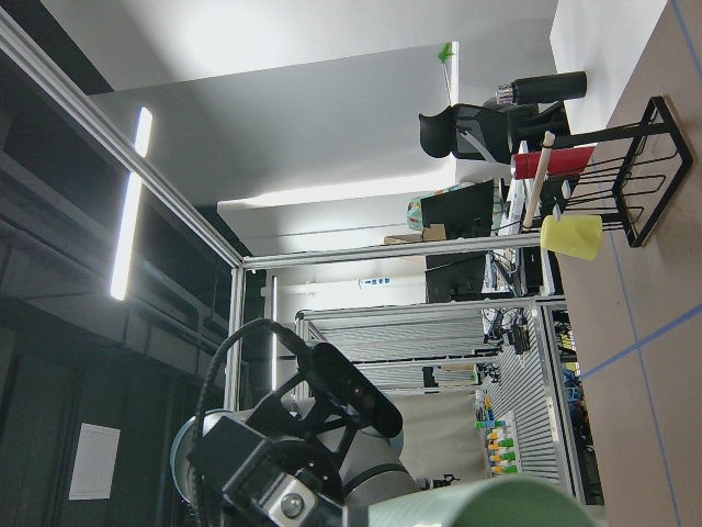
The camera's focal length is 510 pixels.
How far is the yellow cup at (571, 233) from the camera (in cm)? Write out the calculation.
Real span: about 6.6 cm
Edges: (570, 255), (572, 215)
Span in pixels = sqrt((572 - 570)^2 + (255 - 215)^2) = 40 px
Distance from the camera = focal length * real span / span in pixels = 510 * 6.6 / 40 = 84.2 cm
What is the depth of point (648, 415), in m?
0.896
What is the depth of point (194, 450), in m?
0.253
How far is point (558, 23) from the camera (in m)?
1.525
